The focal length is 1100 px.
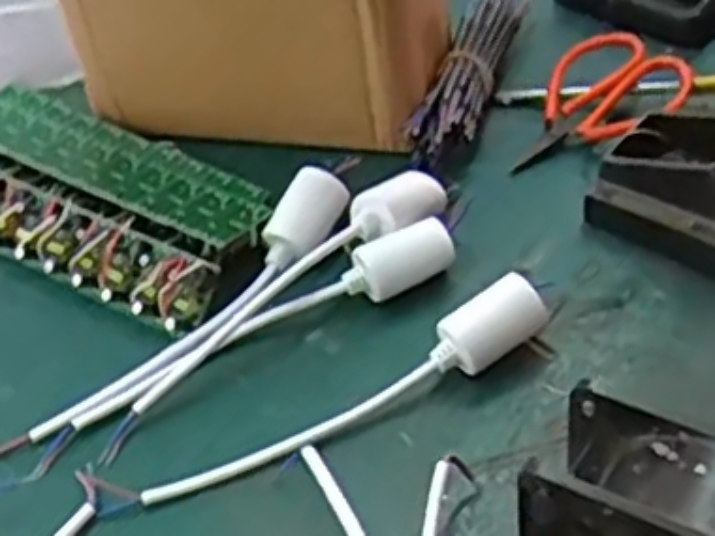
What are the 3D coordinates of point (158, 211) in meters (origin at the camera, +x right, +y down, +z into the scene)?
(-0.098, -0.028, 0.559)

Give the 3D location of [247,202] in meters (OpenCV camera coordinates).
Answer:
(-0.055, -0.033, 0.561)

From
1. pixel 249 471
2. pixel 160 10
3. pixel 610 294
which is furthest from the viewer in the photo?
pixel 160 10

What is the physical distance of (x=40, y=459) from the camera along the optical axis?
19.22 inches

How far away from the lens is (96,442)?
49.0 cm

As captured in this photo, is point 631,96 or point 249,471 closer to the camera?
point 249,471

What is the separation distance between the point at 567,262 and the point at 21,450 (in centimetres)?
26.7

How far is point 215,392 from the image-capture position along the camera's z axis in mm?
509

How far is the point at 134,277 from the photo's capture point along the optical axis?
542mm

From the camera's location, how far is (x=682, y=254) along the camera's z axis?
0.524 meters

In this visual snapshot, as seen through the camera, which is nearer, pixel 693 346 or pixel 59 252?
pixel 693 346

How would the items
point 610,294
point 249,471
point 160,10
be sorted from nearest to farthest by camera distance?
1. point 249,471
2. point 610,294
3. point 160,10

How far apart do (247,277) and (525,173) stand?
0.544 ft

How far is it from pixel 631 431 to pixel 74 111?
1.401ft

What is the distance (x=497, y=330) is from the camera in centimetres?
48.2

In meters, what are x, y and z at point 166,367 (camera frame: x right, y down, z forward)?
(-0.087, 0.046, 0.514)

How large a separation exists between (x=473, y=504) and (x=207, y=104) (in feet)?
0.957

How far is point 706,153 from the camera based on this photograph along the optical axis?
545 millimetres

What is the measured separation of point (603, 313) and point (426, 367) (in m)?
0.092

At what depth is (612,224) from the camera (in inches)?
21.54

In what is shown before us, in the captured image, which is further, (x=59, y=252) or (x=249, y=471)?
(x=59, y=252)

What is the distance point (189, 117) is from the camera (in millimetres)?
636
